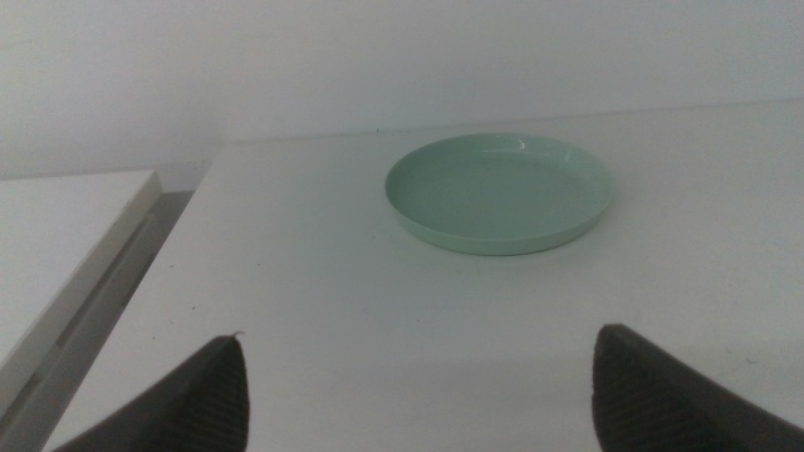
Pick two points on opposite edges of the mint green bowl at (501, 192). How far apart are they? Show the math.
Physical size ≈ 18.0 cm
Edges: (386, 194), (614, 194)
Size in pixels = 614 - 386 = 228 px
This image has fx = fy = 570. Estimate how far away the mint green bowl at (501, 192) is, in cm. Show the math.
Distance from the camera = focal length · physical size / size in pixels = 570 · 18.0 / 228 = 45.0 cm
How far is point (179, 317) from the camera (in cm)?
37.9
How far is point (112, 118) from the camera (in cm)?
61.4
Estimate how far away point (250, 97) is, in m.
0.60
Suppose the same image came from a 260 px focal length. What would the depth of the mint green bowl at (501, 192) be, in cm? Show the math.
Distance from the camera = focal length · physical size / size in pixels = 260 · 18.0 / 228 = 20.5 cm
